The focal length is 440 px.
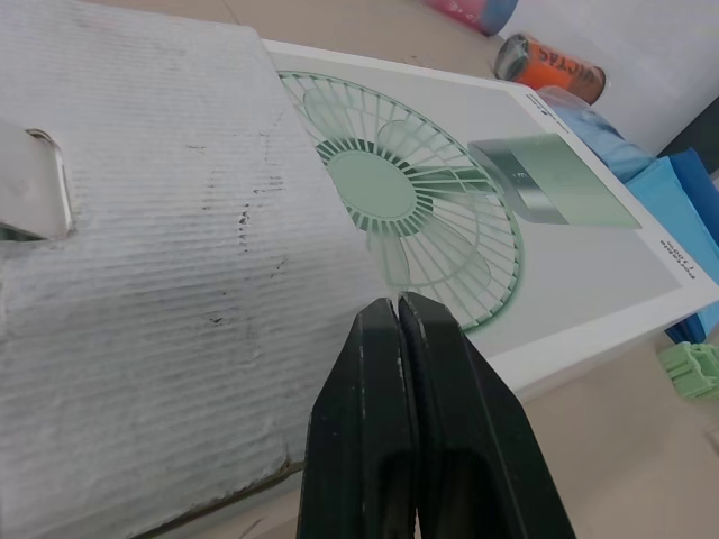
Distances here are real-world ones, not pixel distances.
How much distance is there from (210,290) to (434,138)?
113 mm

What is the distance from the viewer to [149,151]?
109mm

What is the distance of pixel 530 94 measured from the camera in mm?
242

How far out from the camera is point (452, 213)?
5.80 inches

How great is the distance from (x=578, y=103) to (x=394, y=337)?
1.304 feet

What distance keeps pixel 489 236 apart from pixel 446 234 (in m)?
0.02

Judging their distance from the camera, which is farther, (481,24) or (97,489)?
(481,24)

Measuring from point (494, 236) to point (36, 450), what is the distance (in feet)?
0.43

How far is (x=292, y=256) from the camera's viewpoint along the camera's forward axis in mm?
106

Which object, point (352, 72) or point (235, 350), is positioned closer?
point (235, 350)

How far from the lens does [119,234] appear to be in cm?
9.3

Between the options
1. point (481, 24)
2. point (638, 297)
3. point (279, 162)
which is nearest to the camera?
point (279, 162)

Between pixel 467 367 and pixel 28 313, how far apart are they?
0.08m

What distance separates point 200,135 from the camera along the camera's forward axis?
0.12 metres

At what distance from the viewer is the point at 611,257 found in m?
0.17

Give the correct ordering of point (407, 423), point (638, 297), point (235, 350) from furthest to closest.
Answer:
point (638, 297) > point (235, 350) > point (407, 423)

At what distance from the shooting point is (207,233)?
0.325 feet

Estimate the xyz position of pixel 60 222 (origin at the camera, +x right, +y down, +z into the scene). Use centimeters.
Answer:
(-6.1, -0.9, 8.9)

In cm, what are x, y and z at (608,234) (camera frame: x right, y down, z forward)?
(9.9, -1.4, 17.7)

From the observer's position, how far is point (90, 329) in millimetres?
81

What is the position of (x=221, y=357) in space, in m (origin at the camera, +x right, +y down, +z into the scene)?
(-0.028, 0.017, 0.087)

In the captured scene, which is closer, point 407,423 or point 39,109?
point 407,423
